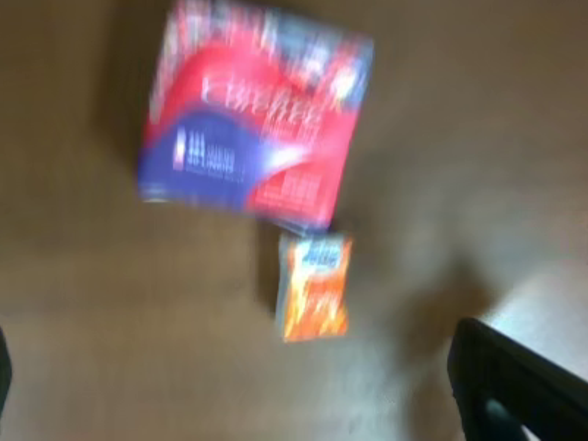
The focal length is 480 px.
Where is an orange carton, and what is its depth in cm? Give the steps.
Location: (314, 257)
Endpoints: (278, 286), (343, 289)
Apparent size = √((343 - 278)² + (289 - 286)²) = 65 px
Physical size ≈ 4.7 cm
Depth = focal length × physical size / apparent size = 480 × 4.7 / 65 = 34.7 cm
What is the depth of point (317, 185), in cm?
30.0
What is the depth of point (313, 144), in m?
0.294
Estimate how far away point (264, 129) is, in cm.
28.8
